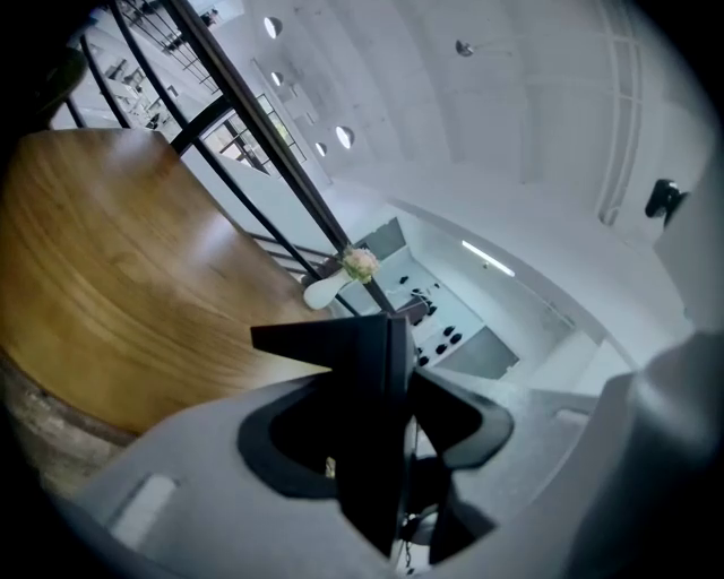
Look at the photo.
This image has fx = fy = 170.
1. Of the two, pixel column 277, row 213 and pixel column 312, row 207, which one is farther back?
pixel column 277, row 213
2. Of the two, pixel column 491, row 372 and pixel column 520, row 236, which one is farther back?
pixel column 491, row 372
3. Of the two, pixel column 488, row 260 and pixel column 292, row 172, which one is farther back?
pixel column 488, row 260
